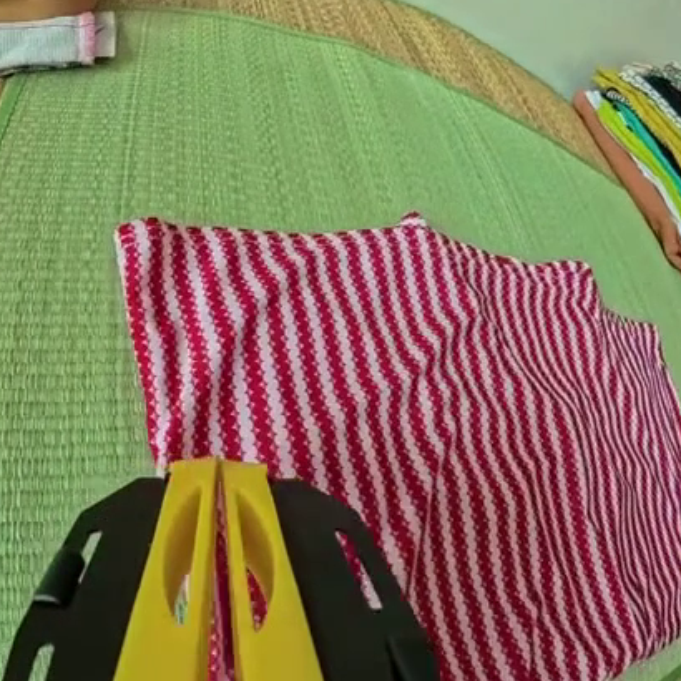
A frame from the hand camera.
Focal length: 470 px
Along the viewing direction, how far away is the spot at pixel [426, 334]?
41.3 cm

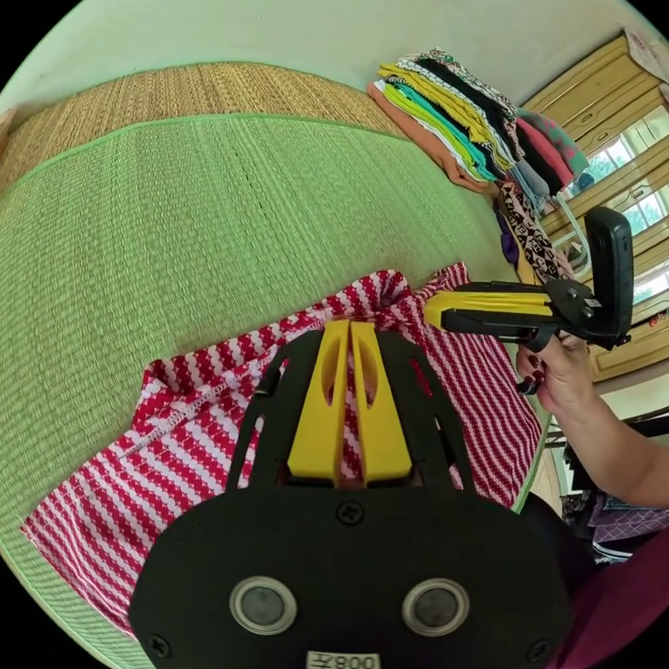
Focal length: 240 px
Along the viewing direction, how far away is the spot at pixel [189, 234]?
22.3 cm

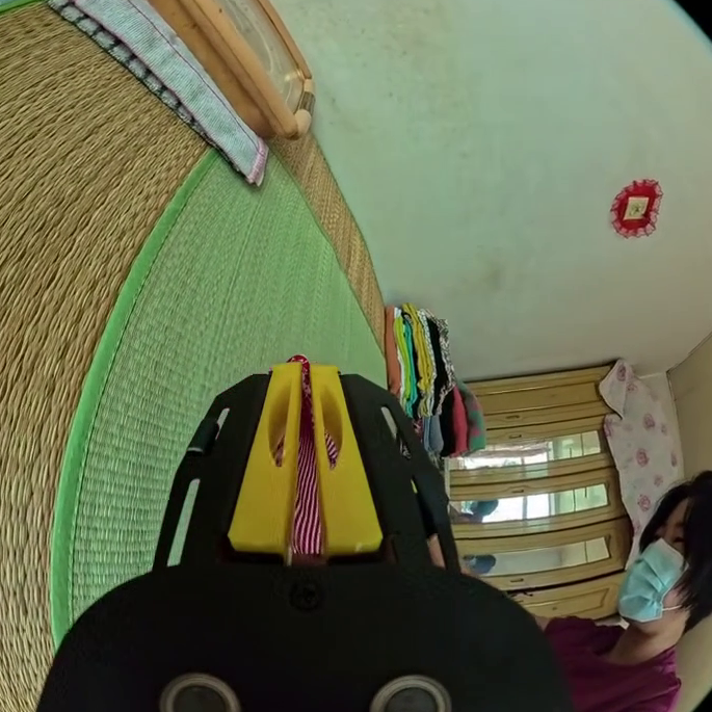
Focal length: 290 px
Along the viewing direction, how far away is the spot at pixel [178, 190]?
27.4 cm

